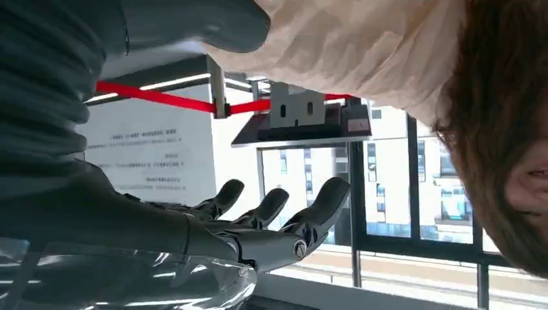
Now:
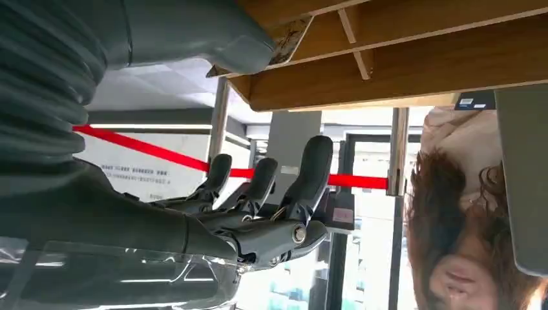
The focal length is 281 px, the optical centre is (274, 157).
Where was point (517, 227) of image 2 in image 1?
out of view
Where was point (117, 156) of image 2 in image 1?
[126, 123]
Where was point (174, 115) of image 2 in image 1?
[170, 71]
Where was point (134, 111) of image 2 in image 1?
[128, 75]
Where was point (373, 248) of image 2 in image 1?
[390, 167]
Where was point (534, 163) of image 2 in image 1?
out of view
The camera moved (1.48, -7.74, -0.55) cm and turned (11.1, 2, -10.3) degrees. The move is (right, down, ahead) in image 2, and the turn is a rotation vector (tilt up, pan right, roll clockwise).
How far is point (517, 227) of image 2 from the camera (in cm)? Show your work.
Same point in image 1: out of view, so can't triangulate
Depth by eye ≈ 18.1 cm
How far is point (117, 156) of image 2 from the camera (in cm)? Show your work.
Same point in image 1: (126, 123)
Lens distortion: small
Corrected for the turn = (126, 123) rotated by (-11.1, -2, 10.3) degrees = (119, 150)
Disparity in y = 150 − 156 = -6 px, too small to triangulate
Depth by eye ≈ 360.0 cm
